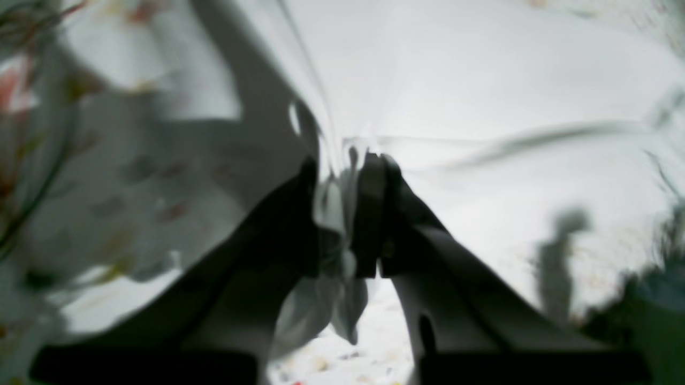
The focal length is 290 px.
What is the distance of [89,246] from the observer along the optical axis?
0.137 m

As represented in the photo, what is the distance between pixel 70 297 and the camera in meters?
0.137

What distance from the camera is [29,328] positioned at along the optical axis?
132 mm

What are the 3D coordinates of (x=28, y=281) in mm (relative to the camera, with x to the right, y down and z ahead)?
(-145, 39, 129)

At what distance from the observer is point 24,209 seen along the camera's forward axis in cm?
12.4

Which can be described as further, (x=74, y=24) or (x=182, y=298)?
(x=74, y=24)

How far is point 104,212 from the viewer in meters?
0.138

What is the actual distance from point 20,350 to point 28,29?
5.63 inches

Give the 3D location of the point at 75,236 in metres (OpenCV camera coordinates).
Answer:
(-0.127, 0.019, 0.134)

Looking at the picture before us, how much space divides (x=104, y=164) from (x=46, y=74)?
1.62 inches

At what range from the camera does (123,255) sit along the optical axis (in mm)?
143

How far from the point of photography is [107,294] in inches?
5.56

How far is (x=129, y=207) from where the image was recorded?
14.2cm

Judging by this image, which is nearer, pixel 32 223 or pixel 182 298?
pixel 182 298

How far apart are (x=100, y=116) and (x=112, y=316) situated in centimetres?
9.6

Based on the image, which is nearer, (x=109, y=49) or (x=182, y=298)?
(x=182, y=298)

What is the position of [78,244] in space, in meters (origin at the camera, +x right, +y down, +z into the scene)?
(-0.127, 0.023, 0.135)

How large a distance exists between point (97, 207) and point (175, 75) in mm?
73

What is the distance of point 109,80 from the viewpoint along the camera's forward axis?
128mm

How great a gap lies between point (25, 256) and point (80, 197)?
1.33 inches

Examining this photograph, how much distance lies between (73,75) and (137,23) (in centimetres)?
3.5
